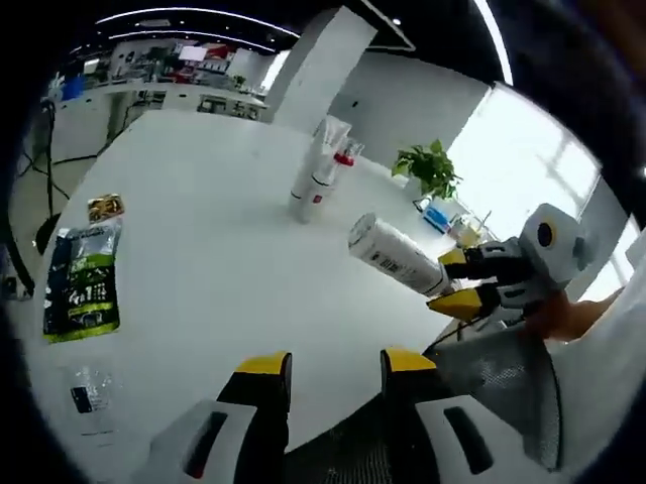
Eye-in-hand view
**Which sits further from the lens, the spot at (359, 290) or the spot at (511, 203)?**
spot at (511, 203)

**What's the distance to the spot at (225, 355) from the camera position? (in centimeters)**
15.0

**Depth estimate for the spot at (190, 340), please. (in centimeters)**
14.1

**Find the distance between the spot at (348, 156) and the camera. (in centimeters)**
35.1

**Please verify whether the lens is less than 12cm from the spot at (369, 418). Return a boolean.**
False

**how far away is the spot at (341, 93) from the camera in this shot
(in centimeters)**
287.8

